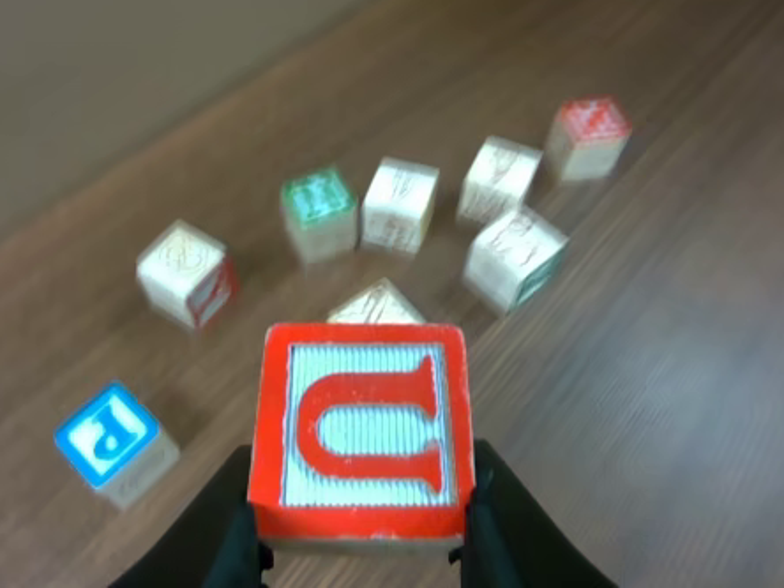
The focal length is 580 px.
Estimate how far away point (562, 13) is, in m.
0.433
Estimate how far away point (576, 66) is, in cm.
39.5
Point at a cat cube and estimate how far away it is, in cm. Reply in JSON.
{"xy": [113, 444], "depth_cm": 21.4}
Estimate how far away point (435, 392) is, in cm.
8.2
